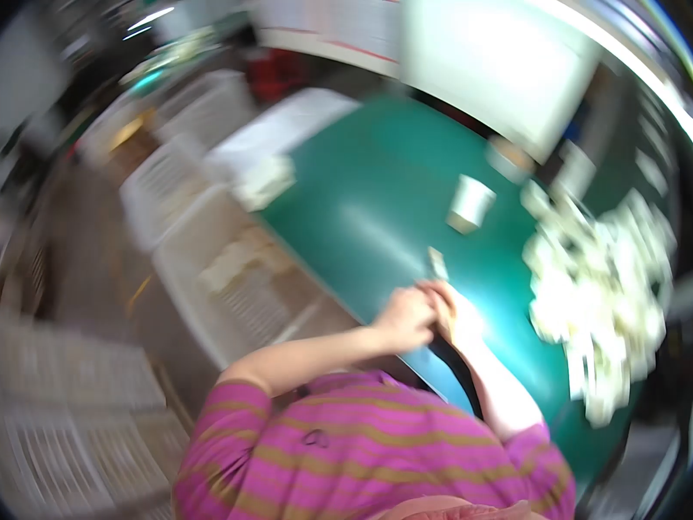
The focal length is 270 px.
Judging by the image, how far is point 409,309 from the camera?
0.41 meters

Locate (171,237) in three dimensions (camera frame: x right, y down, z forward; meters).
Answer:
(-0.556, -0.077, 0.716)

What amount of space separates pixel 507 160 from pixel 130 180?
1382mm

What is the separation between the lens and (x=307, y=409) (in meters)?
0.26

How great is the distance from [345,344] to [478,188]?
38.8 cm

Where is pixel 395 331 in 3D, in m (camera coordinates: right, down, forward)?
(0.076, 0.108, 0.393)

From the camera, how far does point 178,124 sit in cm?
115.1

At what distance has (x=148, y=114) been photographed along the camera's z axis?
1.03 metres

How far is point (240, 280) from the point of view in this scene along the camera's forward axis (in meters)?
0.91

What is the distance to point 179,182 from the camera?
1021 mm

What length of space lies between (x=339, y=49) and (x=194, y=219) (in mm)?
759

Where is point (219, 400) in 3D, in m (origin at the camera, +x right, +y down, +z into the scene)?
(-0.153, 0.171, 0.264)

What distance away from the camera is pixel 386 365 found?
1.818 ft

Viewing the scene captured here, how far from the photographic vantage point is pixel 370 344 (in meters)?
0.37

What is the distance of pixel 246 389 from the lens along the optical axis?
291 millimetres
